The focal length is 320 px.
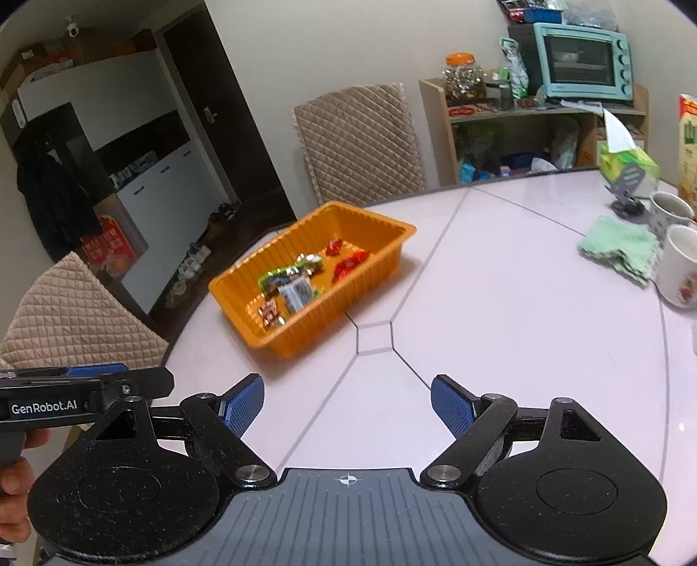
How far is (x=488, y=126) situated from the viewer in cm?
120.9

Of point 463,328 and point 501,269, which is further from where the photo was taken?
point 501,269

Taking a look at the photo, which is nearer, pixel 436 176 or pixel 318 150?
pixel 318 150

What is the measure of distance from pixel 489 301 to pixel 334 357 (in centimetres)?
21.3

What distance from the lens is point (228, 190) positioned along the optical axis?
3.094 meters

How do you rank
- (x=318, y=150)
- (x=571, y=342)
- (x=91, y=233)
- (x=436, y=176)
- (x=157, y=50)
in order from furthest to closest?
(x=157, y=50) > (x=91, y=233) > (x=436, y=176) > (x=318, y=150) > (x=571, y=342)

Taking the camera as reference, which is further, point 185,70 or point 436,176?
point 185,70

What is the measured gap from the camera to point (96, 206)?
1.768m

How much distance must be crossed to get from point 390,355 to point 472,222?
0.301 metres

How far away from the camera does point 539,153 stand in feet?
3.729

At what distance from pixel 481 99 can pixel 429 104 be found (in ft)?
0.691

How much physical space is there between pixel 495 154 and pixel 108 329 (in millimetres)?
1642

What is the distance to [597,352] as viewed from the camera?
287 millimetres

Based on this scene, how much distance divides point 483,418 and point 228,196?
347.5 cm

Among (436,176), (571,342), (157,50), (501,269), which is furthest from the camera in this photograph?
(157,50)

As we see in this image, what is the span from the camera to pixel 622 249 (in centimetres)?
33.0

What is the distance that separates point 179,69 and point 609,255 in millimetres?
3476

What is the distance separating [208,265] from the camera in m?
2.442

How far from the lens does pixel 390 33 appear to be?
0.985 metres

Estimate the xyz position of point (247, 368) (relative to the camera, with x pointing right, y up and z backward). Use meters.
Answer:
(-0.141, -0.096, -0.438)

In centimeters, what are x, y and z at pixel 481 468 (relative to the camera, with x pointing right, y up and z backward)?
(3.0, -3.8, -6.2)

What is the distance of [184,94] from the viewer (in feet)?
7.854

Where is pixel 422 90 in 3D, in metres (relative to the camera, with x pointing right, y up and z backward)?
(0.311, 0.874, -1.128)
